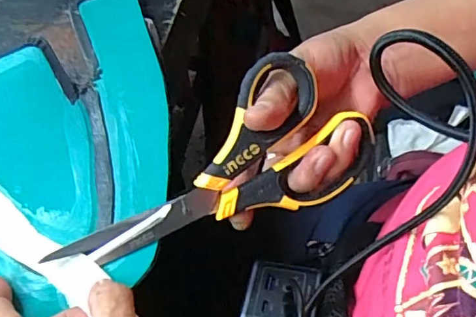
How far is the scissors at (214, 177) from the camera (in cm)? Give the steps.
Edge pixels: (47, 262), (276, 52)
Real size across the line of sight ≈ 18.1 cm
Size in pixels = √((276 − 47)² + (262 − 52)²) = 311 px
Focal length ≈ 510 px
Distance = focal length × real size / size in pixels = 510 × 18.1 / 311 = 29.7 cm
